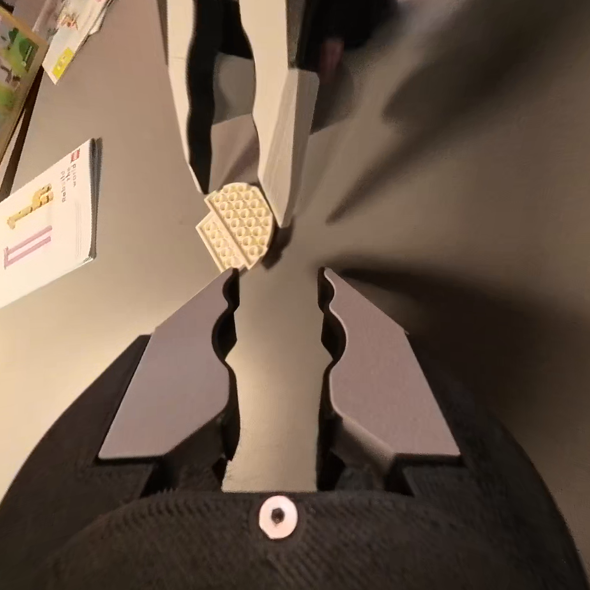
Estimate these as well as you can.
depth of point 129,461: 60 millimeters
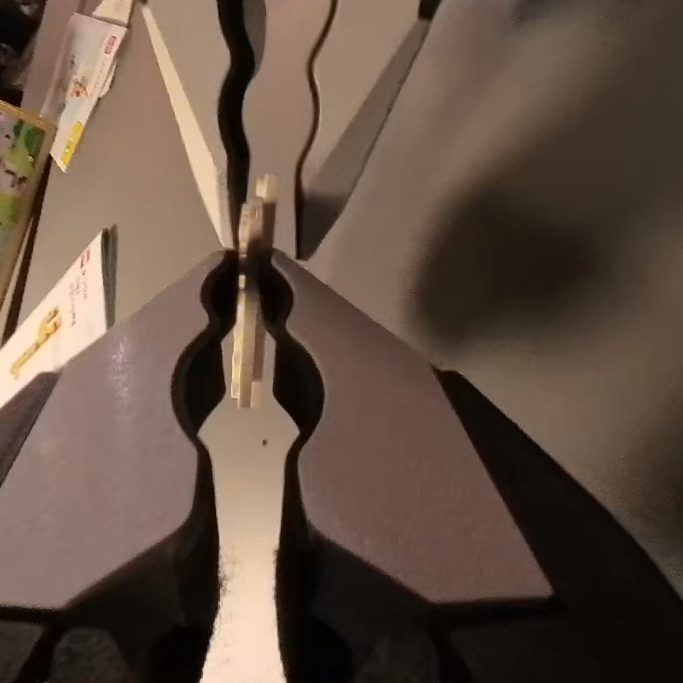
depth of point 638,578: 73 millimeters
